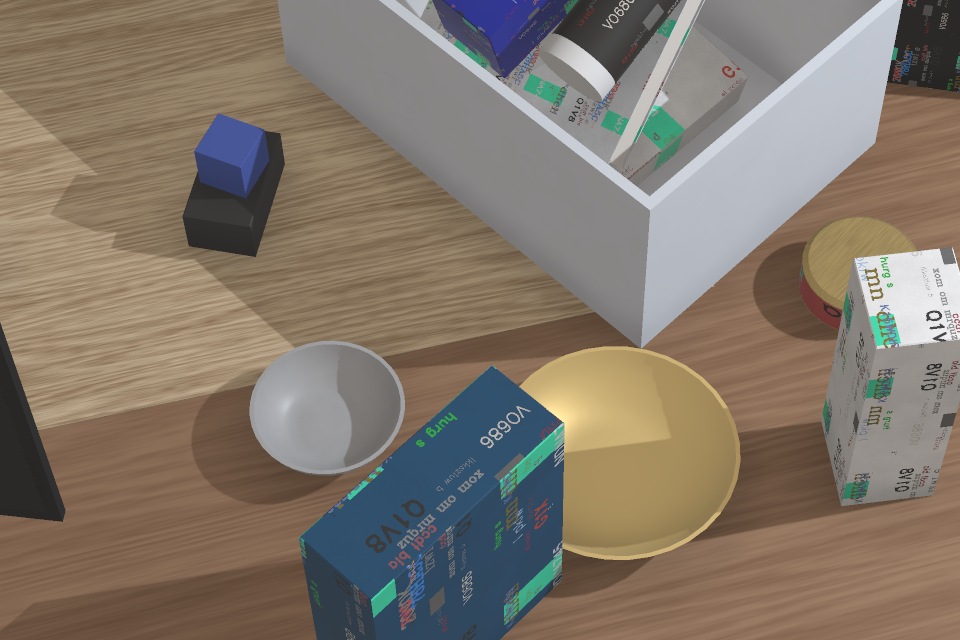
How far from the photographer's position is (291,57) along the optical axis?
1846mm

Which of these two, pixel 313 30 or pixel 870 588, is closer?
pixel 870 588

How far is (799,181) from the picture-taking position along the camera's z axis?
1.74 metres

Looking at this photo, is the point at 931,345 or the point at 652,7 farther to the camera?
the point at 652,7

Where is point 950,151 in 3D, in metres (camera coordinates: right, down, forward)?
(0.357, -0.128, 1.799)

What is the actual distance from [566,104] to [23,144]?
0.42 meters

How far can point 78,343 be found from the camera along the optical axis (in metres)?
1.72

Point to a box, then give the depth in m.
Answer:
(894, 376), 1.495 m

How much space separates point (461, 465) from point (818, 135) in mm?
443

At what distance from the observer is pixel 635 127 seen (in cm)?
171.6

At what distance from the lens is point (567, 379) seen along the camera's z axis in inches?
65.67

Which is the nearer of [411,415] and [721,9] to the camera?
[411,415]

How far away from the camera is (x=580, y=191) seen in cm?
162.2

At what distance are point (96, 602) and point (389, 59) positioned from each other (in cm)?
44.0

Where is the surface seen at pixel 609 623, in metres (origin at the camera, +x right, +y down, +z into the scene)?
(0.087, 0.203, 1.589)

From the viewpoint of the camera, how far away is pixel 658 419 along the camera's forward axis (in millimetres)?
1667

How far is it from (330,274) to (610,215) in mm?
244

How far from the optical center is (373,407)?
5.504ft
